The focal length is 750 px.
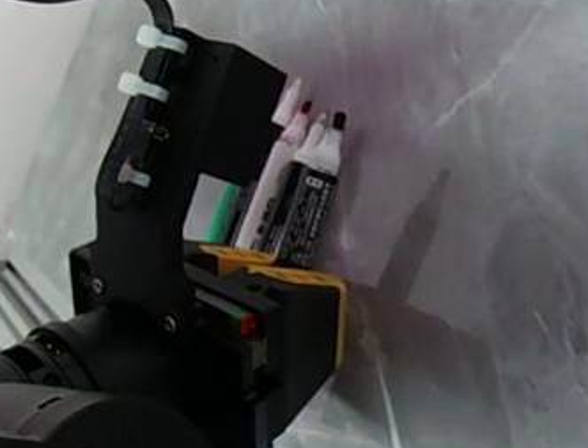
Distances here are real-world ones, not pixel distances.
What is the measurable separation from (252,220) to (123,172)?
0.15 m

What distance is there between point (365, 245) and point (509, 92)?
0.299ft

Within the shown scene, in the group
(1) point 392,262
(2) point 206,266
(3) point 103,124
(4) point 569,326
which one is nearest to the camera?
(4) point 569,326

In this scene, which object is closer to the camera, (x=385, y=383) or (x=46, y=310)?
(x=385, y=383)

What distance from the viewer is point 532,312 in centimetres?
26.0

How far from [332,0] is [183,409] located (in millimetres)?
251

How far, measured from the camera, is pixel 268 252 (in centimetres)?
35.6

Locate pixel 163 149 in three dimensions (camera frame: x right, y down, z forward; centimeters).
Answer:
(-4.1, -2.3, 23.0)

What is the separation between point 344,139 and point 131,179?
15.1 cm

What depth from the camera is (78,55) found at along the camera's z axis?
26.65 inches

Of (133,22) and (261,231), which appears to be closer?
(261,231)

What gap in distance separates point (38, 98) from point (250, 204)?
45.6 cm

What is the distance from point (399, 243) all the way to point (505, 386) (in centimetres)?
8.2

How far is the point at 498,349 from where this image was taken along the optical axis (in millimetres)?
267

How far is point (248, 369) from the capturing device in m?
0.24

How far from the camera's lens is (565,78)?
27.8 centimetres

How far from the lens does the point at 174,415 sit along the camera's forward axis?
0.16 meters

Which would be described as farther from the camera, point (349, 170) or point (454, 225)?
point (349, 170)

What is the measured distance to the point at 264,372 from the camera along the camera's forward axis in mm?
244

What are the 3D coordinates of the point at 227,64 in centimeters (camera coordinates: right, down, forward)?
(-2.2, -4.9, 22.7)

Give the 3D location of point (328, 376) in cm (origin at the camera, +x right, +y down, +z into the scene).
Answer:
(1.3, 6.1, 29.9)

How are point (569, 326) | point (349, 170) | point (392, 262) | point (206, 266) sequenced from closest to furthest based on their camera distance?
point (569, 326), point (206, 266), point (392, 262), point (349, 170)

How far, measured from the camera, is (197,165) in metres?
0.23
